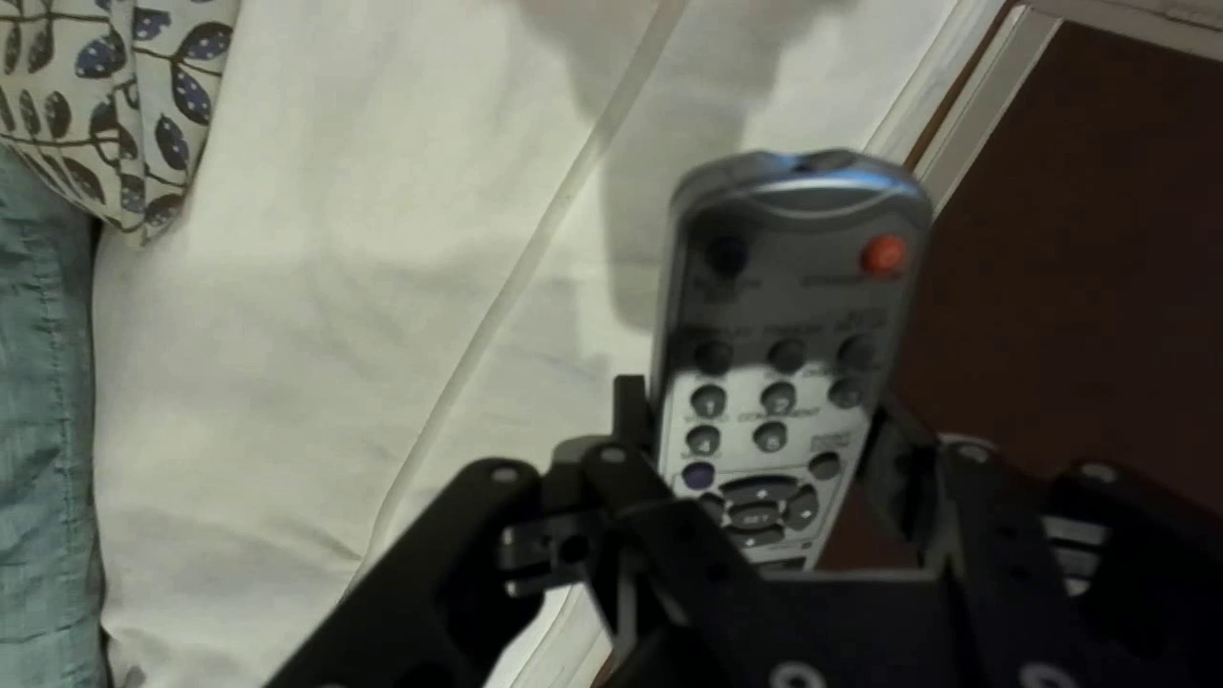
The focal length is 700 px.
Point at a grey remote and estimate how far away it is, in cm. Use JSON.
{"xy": [792, 295], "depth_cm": 13.0}
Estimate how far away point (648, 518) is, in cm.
9.9
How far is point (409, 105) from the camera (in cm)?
25.3
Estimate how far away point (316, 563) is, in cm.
35.7
